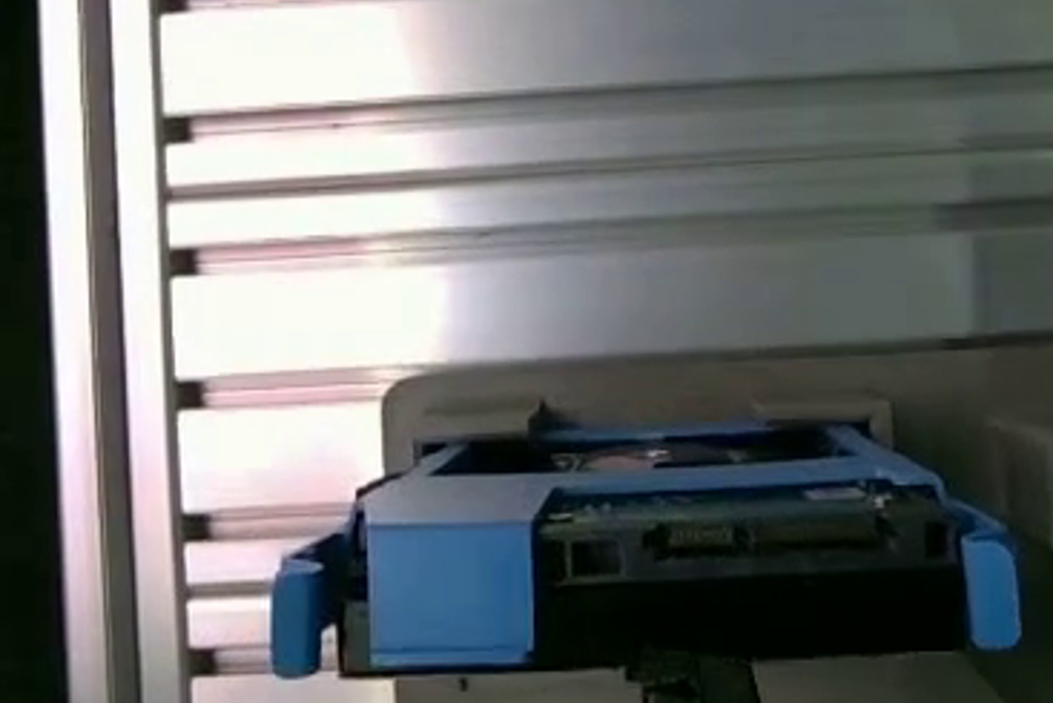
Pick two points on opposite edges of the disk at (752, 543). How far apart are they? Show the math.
Actual size ≈ 11.4 cm
Edge pixels: (291, 556), (1011, 537)
Apparent size = √((1011 - 291)² + (556 - 537)²) = 720 px
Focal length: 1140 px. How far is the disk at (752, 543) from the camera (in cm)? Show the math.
Distance = focal length × actual size / apparent size = 1140 × 11.4 / 720 = 18.1 cm
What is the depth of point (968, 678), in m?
0.33
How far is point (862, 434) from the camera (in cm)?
29.1
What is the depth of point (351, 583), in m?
0.18
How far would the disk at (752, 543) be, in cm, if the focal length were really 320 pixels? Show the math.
Distance = focal length × actual size / apparent size = 320 × 11.4 / 720 = 5.1 cm
